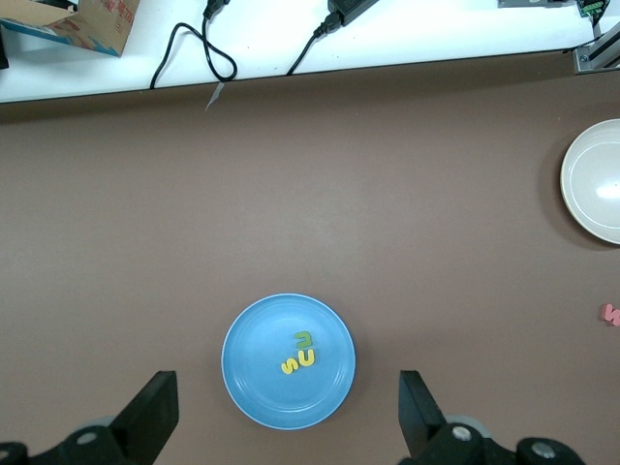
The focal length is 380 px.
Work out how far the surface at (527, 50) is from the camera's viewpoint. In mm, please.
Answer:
Somewhere near 625 millimeters.
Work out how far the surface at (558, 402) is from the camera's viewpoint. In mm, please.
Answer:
Somewhere near 564 millimeters.
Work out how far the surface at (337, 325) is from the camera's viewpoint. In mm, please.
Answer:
Somewhere near 568 millimeters.
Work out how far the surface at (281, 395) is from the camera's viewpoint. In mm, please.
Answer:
Somewhere near 566 millimeters.
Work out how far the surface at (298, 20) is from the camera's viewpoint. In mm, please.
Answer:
Somewhere near 638 millimeters.
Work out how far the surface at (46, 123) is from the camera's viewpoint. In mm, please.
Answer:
Somewhere near 631 millimeters.
